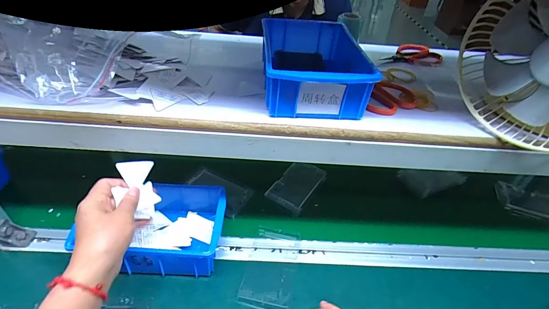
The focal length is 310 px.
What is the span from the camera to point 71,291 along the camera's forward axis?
0.29m

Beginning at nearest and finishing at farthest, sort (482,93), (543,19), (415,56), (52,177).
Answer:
(543,19) < (482,93) < (415,56) < (52,177)

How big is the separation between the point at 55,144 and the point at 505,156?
578 mm

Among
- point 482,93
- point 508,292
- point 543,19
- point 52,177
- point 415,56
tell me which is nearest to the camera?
point 543,19

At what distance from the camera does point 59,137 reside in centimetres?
38.2

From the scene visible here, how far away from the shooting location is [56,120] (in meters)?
0.36

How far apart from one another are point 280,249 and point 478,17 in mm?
417

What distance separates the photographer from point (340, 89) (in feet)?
1.18

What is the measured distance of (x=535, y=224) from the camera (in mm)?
621

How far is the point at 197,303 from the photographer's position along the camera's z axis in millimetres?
424

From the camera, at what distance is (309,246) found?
0.51 metres

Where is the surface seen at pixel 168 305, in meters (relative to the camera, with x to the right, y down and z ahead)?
(-0.145, 0.205, 0.420)

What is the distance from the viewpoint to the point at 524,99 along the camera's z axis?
373 millimetres

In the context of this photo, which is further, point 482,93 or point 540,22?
point 482,93

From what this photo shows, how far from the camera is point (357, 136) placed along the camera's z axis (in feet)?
1.24

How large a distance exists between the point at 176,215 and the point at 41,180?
34.7 centimetres

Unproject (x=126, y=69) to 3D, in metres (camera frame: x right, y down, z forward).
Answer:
(-0.203, -0.117, 0.423)

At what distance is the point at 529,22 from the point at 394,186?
408mm

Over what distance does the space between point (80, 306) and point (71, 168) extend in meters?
0.50

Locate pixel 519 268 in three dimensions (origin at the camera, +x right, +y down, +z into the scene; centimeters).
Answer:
(40.3, 18.8, 50.7)

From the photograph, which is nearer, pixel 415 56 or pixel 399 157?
pixel 399 157

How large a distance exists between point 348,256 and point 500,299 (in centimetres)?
22.8
